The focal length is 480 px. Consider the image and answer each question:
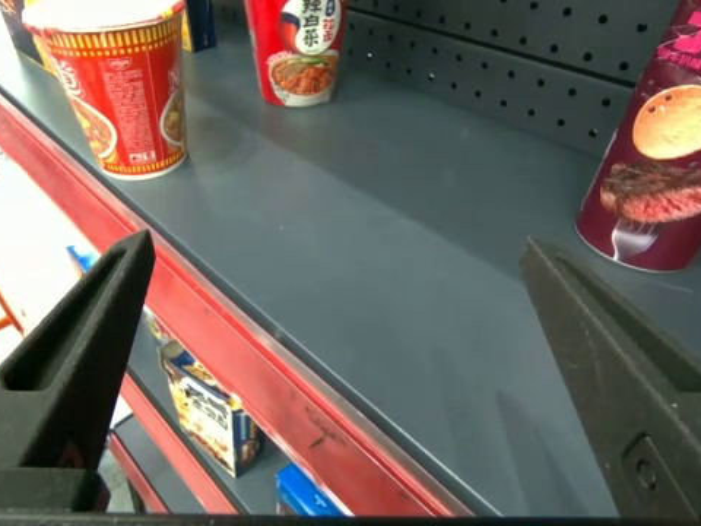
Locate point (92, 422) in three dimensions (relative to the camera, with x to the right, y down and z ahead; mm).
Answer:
(-47, 29, 83)

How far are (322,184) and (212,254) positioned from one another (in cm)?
10.7

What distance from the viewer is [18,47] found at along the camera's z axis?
51.1 centimetres

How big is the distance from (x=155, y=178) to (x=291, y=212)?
116 mm

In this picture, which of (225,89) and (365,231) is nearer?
(365,231)

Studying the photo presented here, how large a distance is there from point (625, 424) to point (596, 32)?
0.391 meters

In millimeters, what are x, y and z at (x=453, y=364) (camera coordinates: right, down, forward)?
(53, 54, 259)

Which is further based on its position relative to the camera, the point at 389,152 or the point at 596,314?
the point at 389,152

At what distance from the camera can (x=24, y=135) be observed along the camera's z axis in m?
0.421

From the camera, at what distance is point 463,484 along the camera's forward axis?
21.3 cm

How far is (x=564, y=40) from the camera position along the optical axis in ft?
1.323

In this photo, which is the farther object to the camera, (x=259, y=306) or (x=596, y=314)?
(x=259, y=306)

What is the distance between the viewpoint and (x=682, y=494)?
3.04 inches

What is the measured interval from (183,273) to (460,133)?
0.877ft

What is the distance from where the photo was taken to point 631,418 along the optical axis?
3.49 inches

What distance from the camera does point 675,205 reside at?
0.288 metres

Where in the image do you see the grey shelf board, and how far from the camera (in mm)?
(395, 278), 301 mm

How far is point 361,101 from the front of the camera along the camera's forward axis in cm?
47.0
